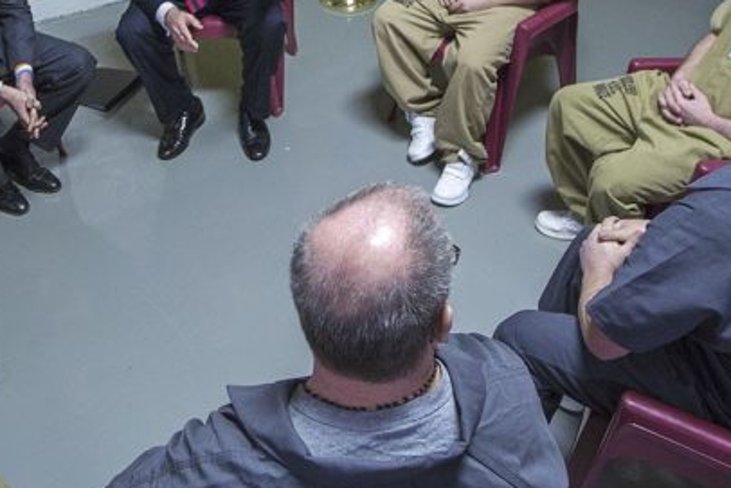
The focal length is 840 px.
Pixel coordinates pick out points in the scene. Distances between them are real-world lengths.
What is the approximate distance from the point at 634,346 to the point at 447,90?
4.95 ft

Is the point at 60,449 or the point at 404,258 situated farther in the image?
the point at 60,449

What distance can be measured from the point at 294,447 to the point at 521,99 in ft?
8.77

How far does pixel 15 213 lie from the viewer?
9.64 feet

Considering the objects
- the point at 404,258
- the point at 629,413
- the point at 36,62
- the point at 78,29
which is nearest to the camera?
the point at 404,258

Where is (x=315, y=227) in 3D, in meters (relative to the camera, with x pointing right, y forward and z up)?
(-0.07, 1.14, 0.03)

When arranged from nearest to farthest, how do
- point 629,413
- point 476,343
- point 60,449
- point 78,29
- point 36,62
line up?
point 476,343
point 629,413
point 60,449
point 36,62
point 78,29

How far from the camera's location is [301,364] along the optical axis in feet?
8.07

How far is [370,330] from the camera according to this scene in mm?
1064

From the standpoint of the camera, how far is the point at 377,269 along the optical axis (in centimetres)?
108

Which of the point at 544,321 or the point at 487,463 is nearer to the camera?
the point at 487,463

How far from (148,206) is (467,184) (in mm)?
1146

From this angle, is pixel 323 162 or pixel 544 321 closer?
pixel 544 321

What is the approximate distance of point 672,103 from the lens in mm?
2533

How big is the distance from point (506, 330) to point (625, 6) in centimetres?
263

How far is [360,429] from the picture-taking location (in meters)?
1.13

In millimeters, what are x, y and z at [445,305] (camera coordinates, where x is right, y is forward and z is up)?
(99, 1171, -75)

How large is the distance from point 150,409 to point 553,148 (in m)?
1.52

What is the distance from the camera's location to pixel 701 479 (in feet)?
5.85

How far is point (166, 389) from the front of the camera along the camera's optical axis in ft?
7.81

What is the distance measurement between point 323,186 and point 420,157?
383 mm

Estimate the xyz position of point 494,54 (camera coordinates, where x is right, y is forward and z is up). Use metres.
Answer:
(0.43, 2.93, 0.66)

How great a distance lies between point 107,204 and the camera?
118 inches
